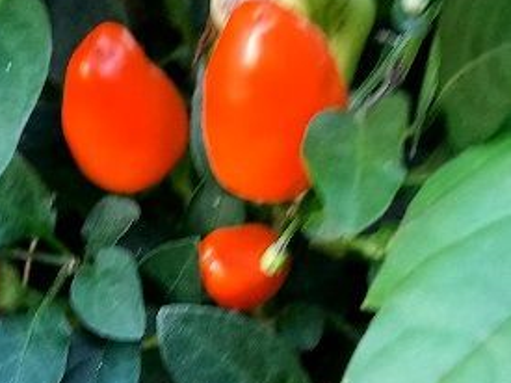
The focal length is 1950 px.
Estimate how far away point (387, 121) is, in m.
0.255
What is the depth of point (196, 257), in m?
0.290
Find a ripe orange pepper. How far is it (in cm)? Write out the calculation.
Pixel: (266, 99)
Endpoints: (253, 199), (277, 0)
Span in the image = √((277 - 253)² + (199 - 0)²) = 200 px
True span ≈ 2.6 cm
Depth = focal length × true span / span in the image = 1950 × 2.6 / 200 = 25.4 cm
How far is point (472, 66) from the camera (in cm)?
25.3
